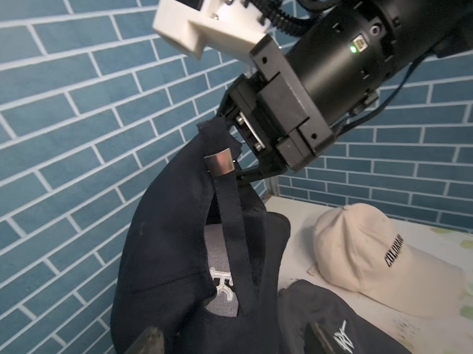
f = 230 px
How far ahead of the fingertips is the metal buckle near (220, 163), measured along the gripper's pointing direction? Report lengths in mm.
81 millimetres
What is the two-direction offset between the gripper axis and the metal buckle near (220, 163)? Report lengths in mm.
left 8 millimetres; up 41 millimetres
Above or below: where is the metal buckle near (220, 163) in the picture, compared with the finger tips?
above
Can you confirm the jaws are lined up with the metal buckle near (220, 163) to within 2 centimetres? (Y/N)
N
